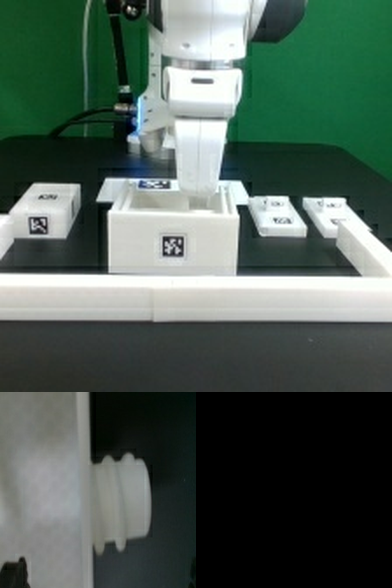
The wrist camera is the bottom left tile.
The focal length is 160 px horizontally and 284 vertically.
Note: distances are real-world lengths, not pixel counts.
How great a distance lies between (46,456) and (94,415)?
3.2 centimetres

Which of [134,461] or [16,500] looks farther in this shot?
[16,500]

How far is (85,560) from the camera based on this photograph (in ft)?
0.206

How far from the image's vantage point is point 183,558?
12.4cm

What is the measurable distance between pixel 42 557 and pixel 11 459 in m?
0.040

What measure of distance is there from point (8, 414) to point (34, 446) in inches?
0.64

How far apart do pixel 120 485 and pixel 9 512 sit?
7.2 cm

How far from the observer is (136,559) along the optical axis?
0.119 metres

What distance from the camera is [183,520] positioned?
118mm

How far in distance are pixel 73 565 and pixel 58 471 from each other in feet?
0.128

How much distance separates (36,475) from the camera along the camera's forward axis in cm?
9.7

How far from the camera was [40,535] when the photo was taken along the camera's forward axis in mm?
105

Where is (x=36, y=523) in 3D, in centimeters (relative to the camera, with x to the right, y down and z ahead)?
(-3.9, 1.2, 10.3)

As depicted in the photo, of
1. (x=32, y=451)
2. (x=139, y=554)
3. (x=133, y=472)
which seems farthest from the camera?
(x=139, y=554)

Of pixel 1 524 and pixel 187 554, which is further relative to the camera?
pixel 187 554

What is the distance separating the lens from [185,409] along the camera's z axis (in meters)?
0.102

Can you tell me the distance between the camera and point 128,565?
0.119m

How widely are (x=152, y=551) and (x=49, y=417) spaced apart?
0.292 feet

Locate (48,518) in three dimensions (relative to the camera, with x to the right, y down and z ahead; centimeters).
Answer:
(-3.2, 1.0, 10.3)

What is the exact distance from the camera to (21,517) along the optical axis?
0.101 metres

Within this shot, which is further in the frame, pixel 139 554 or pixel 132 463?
pixel 139 554

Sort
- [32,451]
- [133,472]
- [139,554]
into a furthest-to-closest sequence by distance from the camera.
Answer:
[139,554], [32,451], [133,472]

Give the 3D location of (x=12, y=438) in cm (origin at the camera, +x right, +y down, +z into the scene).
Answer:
(-4.9, -1.6, 9.1)
